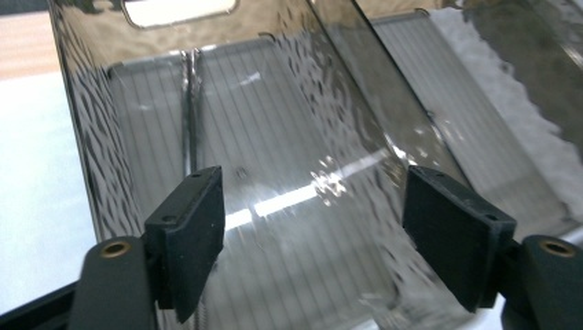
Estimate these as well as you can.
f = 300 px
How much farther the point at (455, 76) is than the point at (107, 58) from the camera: 6.2 cm.
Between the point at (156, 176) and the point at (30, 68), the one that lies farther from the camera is the point at (30, 68).
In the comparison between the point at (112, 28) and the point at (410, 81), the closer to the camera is the point at (112, 28).
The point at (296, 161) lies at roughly 23.7 cm from the camera.
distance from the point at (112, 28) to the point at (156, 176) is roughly 11.6 cm
